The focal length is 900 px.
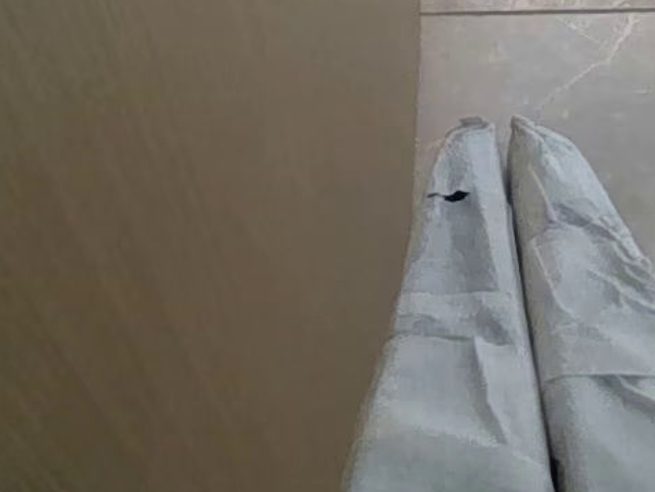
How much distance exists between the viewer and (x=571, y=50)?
3.882 feet

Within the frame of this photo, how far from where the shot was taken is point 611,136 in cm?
107.1

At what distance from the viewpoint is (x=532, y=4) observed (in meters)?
1.261

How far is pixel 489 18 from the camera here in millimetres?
1248
